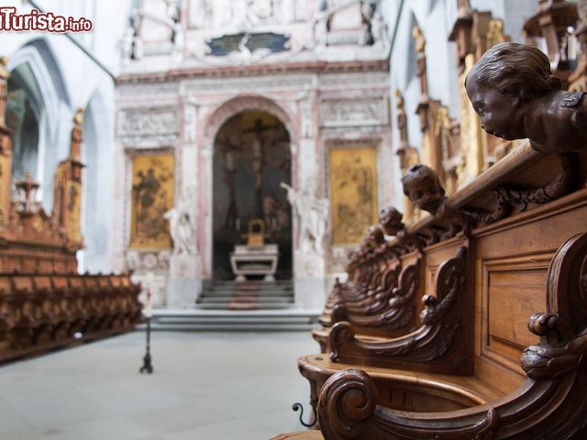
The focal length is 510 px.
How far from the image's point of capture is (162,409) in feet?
9.91

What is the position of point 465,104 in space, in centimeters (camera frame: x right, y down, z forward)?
(184, -123, 548)

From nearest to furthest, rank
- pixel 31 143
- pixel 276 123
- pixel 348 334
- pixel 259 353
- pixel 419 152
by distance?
1. pixel 348 334
2. pixel 259 353
3. pixel 419 152
4. pixel 31 143
5. pixel 276 123

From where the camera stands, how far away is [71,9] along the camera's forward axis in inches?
458

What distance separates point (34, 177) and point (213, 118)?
4.51 metres

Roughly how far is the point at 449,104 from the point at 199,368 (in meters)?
4.80

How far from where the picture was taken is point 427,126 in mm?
7859

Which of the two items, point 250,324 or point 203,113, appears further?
point 203,113

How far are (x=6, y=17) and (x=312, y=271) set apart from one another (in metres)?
7.84

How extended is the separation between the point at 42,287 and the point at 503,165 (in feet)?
20.2

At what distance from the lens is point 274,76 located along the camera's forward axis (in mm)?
12908

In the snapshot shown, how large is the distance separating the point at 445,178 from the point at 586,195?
238 inches

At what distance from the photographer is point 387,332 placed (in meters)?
2.37

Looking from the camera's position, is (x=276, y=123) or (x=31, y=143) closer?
(x=31, y=143)

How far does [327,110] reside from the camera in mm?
12813

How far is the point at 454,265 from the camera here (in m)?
1.59

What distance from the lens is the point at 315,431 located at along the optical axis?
1.34m

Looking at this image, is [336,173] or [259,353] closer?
[259,353]

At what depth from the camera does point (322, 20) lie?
518 inches

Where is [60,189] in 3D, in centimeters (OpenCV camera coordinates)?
(-502, -66, 1090)

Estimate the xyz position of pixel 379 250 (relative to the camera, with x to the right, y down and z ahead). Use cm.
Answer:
(61, 22, 366)

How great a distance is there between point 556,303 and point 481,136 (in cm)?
452

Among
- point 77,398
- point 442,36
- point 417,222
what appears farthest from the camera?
point 442,36
